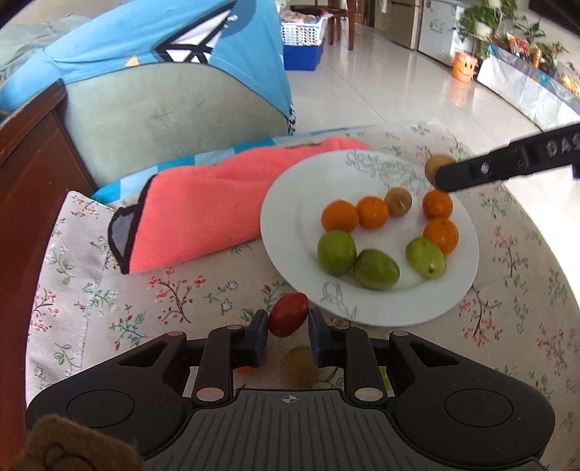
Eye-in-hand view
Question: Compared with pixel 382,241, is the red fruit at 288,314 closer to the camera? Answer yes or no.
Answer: Yes

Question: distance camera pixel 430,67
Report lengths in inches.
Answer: 68.5in

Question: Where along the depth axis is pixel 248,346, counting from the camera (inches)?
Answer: 3.9in

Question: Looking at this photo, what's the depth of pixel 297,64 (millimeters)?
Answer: 1427mm

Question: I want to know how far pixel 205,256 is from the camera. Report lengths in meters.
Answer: 0.235m

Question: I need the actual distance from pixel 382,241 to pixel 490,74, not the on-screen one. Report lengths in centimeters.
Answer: 248.2cm

